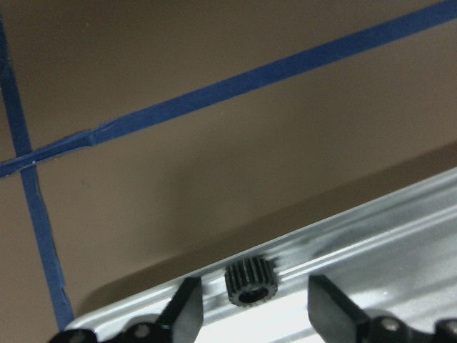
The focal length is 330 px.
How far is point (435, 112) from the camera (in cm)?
14.9
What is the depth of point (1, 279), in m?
0.178
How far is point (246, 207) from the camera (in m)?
0.159
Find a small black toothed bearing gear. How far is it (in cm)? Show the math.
Pixel: (251, 282)
Edge pixels: (226, 286), (276, 276)
Apparent size = √((276 - 226)² + (286 - 276)²) = 51 px
Physical size ≈ 2.2 cm
Distance = focal length × physical size / apparent size = 330 × 2.2 / 51 = 14.2 cm
